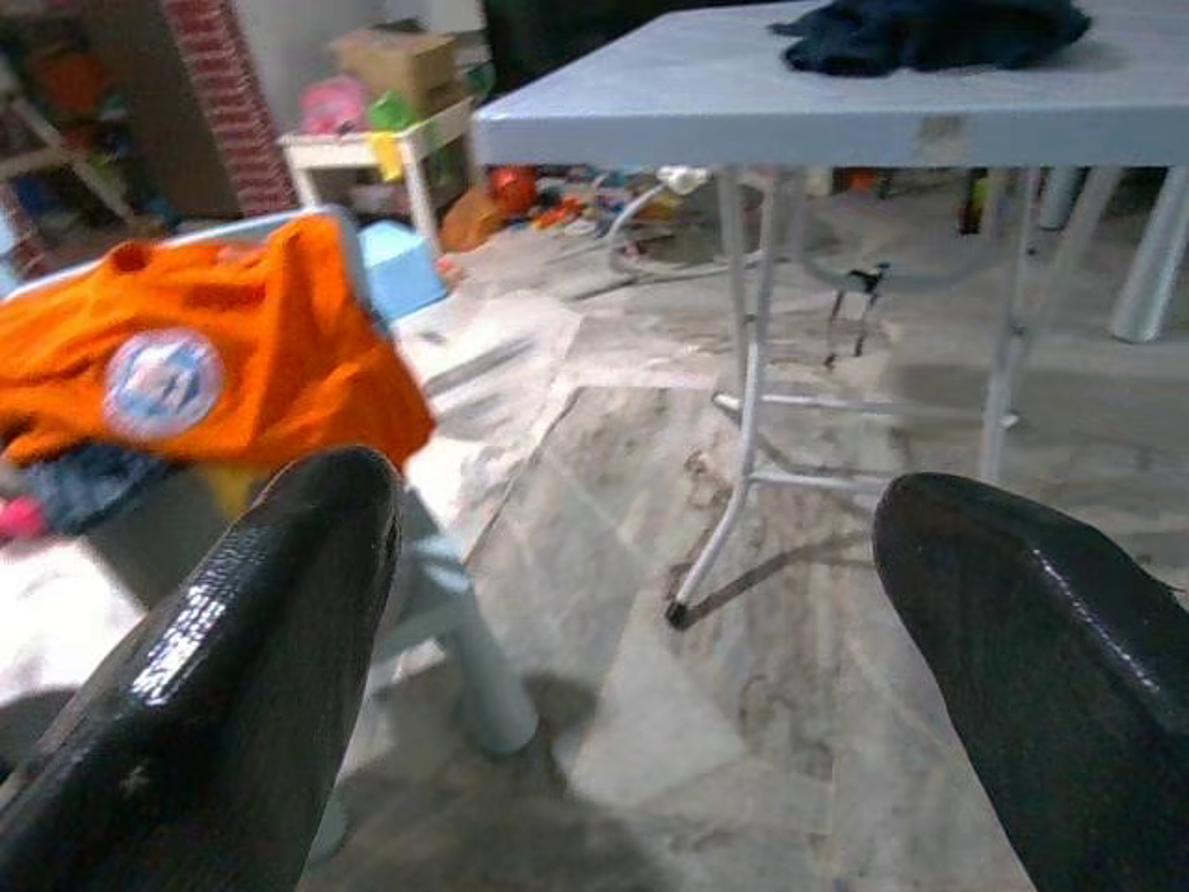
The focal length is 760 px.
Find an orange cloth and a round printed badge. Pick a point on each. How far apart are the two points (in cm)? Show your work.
Orange cloth: at (307, 380), depth: about 56.0 cm
Round printed badge: at (168, 372), depth: about 52.8 cm
Difference in the image plane: about 8.6 cm
Depth difference = 56.0 - 52.8 = 3.2 cm
Straight-line distance = sqrt(difference in the image plane^2 + depth difference^2) = sqrt(8.6^2 + 3.2^2) = 9.2 cm
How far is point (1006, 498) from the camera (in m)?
0.084
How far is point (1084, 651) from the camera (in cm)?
6.4
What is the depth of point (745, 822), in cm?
86.8
